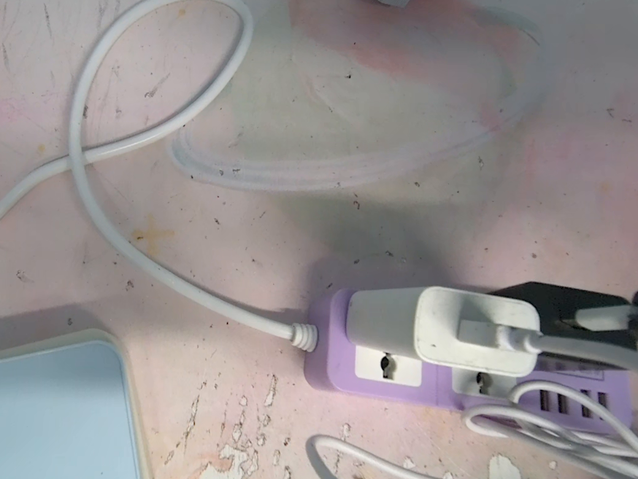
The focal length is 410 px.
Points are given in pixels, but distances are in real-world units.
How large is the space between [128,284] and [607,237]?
0.982 ft

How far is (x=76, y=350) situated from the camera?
163 millimetres

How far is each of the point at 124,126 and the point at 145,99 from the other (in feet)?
0.069

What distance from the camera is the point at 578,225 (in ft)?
1.046

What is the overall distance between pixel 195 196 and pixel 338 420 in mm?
141

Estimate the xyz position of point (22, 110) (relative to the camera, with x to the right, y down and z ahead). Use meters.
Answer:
(-0.173, -0.073, 0.208)

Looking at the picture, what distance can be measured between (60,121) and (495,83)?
0.936 feet

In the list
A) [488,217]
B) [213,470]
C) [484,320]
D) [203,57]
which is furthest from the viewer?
[488,217]

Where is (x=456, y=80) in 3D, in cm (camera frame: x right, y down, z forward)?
(8.3, -9.7, 31.6)

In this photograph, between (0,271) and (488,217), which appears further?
(488,217)

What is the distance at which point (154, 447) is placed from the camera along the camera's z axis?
0.635ft

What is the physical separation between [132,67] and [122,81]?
0.037 ft

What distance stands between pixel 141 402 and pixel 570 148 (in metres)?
0.312

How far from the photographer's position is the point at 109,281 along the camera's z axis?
0.204 metres

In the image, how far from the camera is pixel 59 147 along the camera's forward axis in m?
0.211

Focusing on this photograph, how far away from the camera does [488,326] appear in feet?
0.534

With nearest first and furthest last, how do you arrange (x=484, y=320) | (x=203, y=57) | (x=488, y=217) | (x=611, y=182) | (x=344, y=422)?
(x=484, y=320)
(x=344, y=422)
(x=203, y=57)
(x=488, y=217)
(x=611, y=182)

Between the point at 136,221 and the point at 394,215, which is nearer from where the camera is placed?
the point at 136,221

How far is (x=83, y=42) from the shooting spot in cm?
23.2

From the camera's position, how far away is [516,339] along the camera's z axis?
16.1cm

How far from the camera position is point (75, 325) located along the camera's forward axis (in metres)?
0.192

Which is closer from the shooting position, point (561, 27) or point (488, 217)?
point (488, 217)

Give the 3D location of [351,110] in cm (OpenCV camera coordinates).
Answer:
(1.6, -7.6, 28.4)
